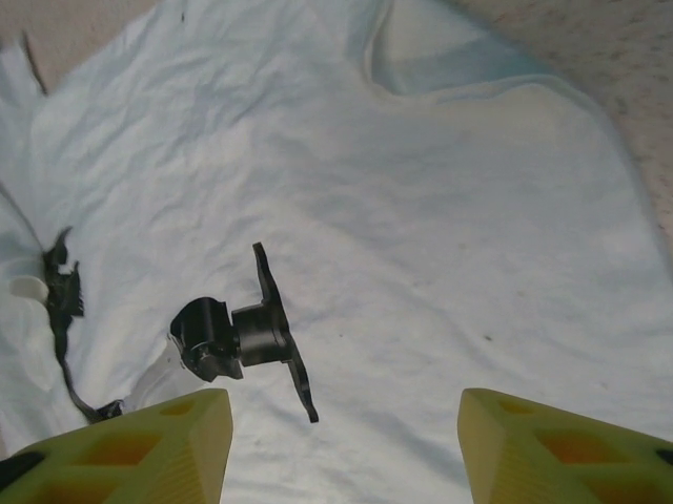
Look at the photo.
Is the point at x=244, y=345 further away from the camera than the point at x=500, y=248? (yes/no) Yes.
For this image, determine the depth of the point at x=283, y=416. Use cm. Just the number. 26.3
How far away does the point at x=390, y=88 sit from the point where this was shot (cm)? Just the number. 23.2
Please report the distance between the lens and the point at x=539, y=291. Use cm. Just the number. 20.1
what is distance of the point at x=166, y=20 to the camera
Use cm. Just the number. 30.6
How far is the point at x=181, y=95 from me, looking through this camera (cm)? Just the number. 29.9
